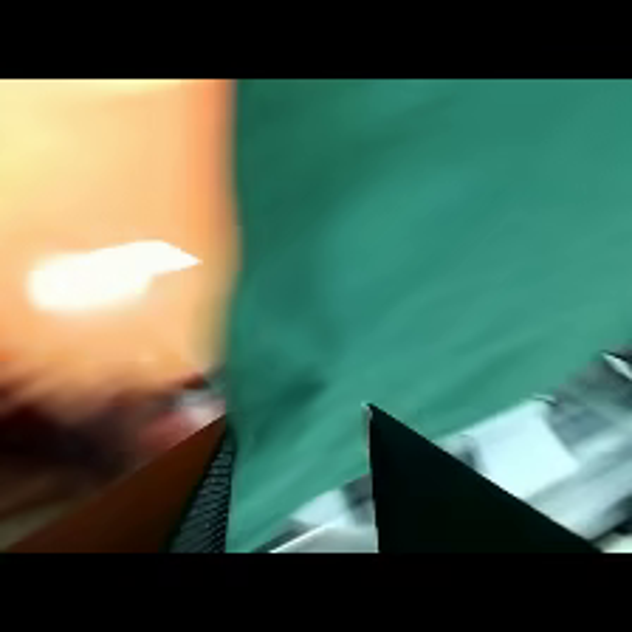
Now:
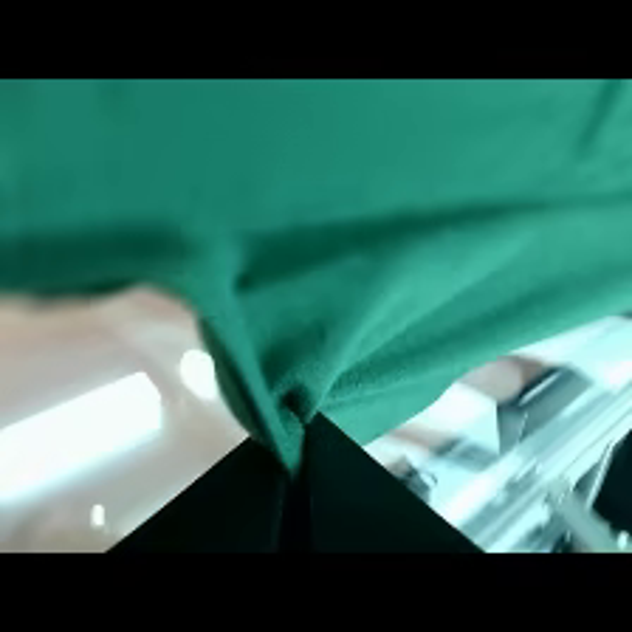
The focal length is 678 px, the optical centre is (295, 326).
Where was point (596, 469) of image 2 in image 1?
out of view
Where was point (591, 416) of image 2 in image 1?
out of view
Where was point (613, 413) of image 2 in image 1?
out of view
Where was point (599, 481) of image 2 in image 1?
out of view
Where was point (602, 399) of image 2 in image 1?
out of view
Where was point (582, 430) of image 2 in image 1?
out of view
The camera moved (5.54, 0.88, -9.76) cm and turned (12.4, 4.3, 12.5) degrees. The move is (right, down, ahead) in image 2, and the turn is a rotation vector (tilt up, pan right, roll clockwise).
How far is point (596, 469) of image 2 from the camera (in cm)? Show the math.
Same point in image 1: out of view, so can't triangulate
Depth ≈ 74.1 cm
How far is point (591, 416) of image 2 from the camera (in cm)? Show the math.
Same point in image 1: out of view, so can't triangulate
Depth ≈ 69.5 cm
